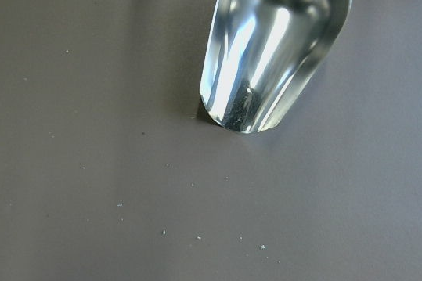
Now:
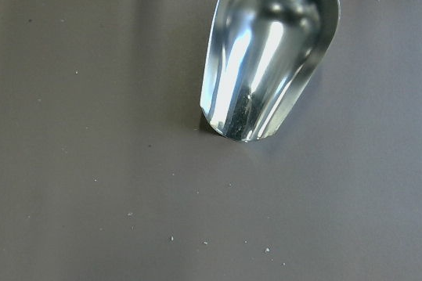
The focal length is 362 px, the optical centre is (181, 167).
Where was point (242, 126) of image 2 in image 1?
[241, 116]
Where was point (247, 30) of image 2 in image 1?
[251, 15]
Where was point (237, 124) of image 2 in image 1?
[237, 114]
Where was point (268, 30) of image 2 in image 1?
[273, 17]
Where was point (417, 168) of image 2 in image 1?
[418, 168]
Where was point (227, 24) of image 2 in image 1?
[231, 8]
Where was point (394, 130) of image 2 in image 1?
[396, 128]
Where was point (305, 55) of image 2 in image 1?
[311, 45]
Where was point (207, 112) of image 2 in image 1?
[206, 100]
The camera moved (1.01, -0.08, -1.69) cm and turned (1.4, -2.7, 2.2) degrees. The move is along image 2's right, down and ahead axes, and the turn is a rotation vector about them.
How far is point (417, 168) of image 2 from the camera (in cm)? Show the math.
Match in image 1: (418, 168)
Lens distortion: small
Corrected for the turn = (418, 168) rotated by (-1.4, 2.7, -2.2) degrees = (443, 167)
Disparity in x = 443 - 417 = 26 px
Pixels from centre = 443 - 181 = 262 px
Depth = (focal length · move right - pixels from centre · move ahead) / disparity = (362 · 1.01 - 262 · (-1.69)) / 26 = (365.62 - (-442.78)) / 26 = 808.4 / 26 = 31.1 cm
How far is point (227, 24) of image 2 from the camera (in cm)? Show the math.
Match in image 1: (231, 8)
Lens distortion: small
Corrected for the turn = (231, 8) rotated by (-1.4, 2.7, -2.2) degrees = (242, 15)
Disparity in x = 242 - 227 = 15 px
Pixels from centre = 242 - 181 = 61 px
Depth = (focal length · move right - pixels from centre · move ahead) / disparity = (362 · 1.01 - 61 · (-1.69)) / 15 = (365.62 - (-103.09)) / 15 = 468.71 / 15 = 31.2 cm
